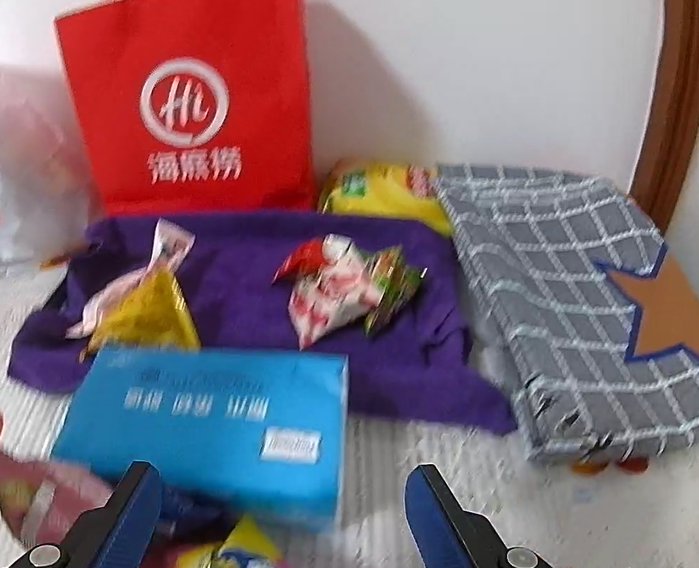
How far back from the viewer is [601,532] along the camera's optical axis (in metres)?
0.207

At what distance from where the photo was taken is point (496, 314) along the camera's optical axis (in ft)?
0.994

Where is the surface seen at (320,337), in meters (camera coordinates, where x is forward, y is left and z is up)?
(0.326, 0.022, -0.040)

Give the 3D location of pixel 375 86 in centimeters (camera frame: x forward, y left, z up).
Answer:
(46.2, -3.6, 22.6)

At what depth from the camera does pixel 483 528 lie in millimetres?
80

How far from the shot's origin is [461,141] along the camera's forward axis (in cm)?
50.3

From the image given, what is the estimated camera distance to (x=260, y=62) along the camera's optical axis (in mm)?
334

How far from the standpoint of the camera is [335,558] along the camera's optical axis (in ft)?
0.645

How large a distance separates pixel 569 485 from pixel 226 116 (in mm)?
398

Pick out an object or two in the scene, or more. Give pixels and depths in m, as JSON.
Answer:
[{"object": "yellow chip bag", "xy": [381, 191], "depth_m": 0.448}, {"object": "folded grey checked cloth", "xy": [592, 308], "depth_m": 0.346}, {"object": "yellow packet", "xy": [152, 312], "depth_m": 0.284}, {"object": "purple cloth", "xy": [246, 245], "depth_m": 0.422}, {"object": "red paper bag", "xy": [198, 96], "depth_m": 0.352}, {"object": "blue box", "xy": [207, 424], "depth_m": 0.194}]

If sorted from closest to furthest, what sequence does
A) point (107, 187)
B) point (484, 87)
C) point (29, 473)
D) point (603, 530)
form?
point (29, 473) < point (603, 530) < point (107, 187) < point (484, 87)

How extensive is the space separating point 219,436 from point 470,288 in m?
0.272

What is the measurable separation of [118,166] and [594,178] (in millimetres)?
515

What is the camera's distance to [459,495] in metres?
0.231

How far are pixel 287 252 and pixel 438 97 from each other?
0.259 metres

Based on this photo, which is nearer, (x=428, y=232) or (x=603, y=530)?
(x=603, y=530)

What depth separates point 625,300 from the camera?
35.8cm

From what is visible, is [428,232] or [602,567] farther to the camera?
[428,232]
